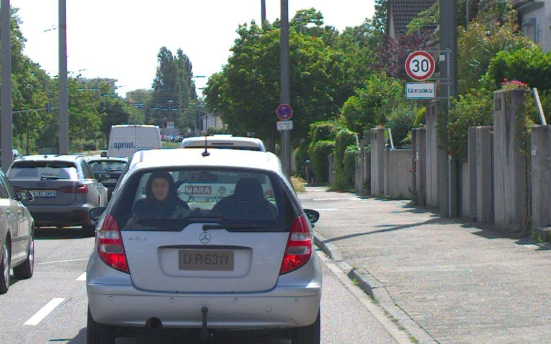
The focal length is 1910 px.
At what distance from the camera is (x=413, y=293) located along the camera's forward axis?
2046 cm

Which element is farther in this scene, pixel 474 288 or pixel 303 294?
pixel 474 288

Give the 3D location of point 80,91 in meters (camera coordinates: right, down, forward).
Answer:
(-7.66, -3.17, 74.92)

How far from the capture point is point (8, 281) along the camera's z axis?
1999 centimetres

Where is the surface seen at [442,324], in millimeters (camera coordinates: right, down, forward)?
(1508, 1372, 17245)

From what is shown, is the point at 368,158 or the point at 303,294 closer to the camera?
the point at 303,294

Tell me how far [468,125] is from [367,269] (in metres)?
14.9

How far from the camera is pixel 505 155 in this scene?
118 feet

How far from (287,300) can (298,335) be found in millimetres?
301

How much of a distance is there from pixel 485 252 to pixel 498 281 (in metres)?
6.09

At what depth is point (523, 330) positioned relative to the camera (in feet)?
53.4

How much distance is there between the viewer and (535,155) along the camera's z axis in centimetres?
3161

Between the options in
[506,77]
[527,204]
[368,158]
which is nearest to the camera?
[527,204]

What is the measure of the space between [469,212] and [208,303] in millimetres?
25701

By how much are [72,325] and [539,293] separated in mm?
5319

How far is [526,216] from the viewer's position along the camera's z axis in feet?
106

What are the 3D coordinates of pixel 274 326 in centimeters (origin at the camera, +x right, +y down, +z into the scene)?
(0, 108, 1341)

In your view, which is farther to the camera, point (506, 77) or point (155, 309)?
point (506, 77)

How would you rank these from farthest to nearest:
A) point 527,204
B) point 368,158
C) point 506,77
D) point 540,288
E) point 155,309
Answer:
point 368,158 > point 506,77 > point 527,204 > point 540,288 > point 155,309

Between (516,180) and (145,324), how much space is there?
20.7m

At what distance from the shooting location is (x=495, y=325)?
1693 cm

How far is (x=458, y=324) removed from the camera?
1714 cm

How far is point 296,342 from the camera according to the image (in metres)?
13.9
